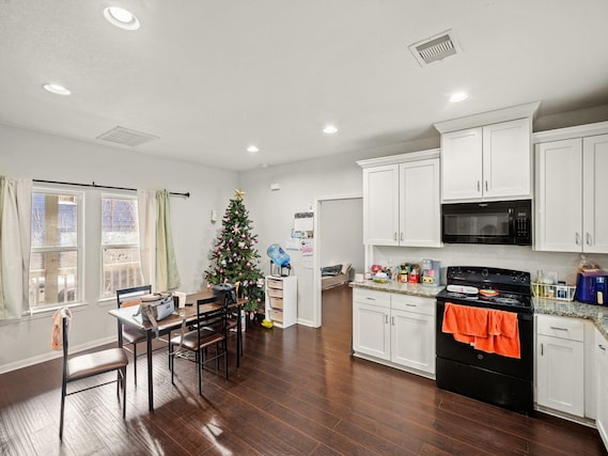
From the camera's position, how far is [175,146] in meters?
4.17

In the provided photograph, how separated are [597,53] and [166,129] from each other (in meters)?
3.90

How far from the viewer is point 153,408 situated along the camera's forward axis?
8.51 feet

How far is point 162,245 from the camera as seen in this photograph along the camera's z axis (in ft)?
15.0

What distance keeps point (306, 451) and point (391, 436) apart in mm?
686

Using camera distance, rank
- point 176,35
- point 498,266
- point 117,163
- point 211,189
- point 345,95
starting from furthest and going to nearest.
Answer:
point 211,189
point 117,163
point 498,266
point 345,95
point 176,35

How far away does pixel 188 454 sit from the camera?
2092mm

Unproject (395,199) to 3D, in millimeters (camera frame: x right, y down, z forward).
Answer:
(1145, -361, 3674)

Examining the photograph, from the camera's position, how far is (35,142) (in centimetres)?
350

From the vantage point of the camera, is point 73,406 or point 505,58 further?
point 73,406

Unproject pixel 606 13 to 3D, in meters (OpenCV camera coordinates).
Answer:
(1.65, -1.18, 1.63)

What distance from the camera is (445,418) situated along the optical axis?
2509 mm

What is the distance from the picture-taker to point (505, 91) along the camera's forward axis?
252 cm

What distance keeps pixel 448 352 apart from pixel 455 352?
0.23 ft

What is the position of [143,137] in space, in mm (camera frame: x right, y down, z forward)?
(-2032, -1152, 3675)

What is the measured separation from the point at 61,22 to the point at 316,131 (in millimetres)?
2467

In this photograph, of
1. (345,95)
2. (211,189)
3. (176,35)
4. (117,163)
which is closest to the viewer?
(176,35)

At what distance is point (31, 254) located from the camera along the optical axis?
3530mm

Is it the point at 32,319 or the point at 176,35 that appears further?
the point at 32,319

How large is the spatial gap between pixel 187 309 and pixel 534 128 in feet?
13.8

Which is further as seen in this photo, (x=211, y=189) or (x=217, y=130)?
(x=211, y=189)

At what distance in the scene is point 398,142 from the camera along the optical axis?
4.00 m

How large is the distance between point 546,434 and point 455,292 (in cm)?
127
